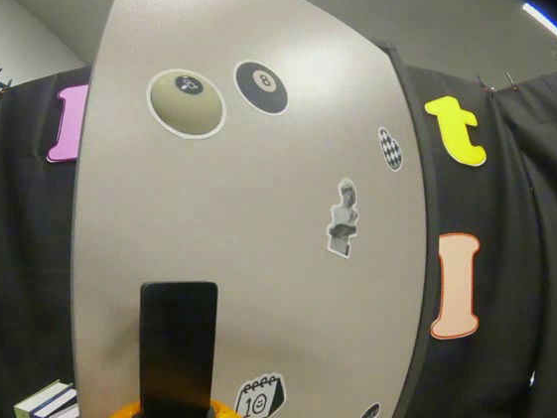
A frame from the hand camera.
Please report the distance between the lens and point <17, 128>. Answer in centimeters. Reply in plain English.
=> From the viewpoint of this photo, point <17, 128> is 62.8 cm away.
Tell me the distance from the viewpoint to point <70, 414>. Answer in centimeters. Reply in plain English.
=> The estimated depth of point <70, 414> from the camera is 7.9 cm.
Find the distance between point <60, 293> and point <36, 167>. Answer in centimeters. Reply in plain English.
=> The actual distance between point <60, 293> and point <36, 167> is close to 35.5 cm.
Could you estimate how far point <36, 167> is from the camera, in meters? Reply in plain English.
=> The distance between the lens and point <36, 167> is 0.609 m.
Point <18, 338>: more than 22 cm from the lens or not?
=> yes
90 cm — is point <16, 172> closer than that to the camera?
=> yes
